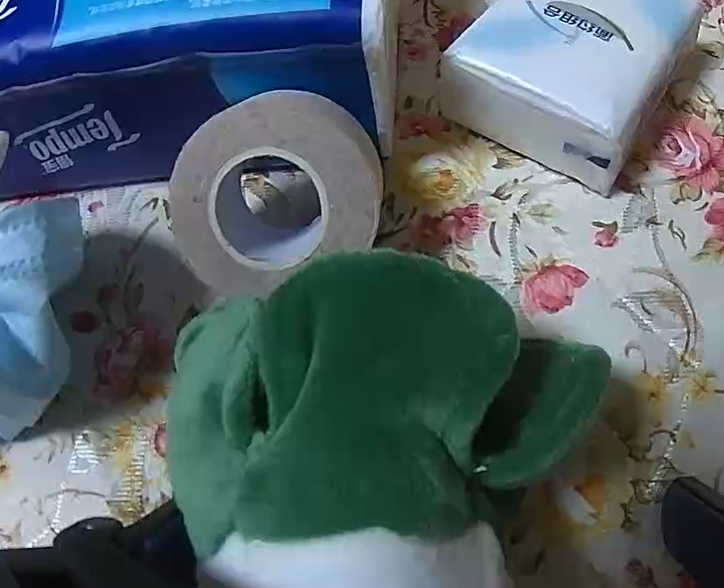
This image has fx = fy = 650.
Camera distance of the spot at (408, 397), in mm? 99
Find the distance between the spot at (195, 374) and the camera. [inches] 4.0
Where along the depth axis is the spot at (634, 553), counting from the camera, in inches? 4.8
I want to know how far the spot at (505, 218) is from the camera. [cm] 16.2
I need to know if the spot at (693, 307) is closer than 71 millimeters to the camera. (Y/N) N
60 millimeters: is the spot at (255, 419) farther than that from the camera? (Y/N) Y
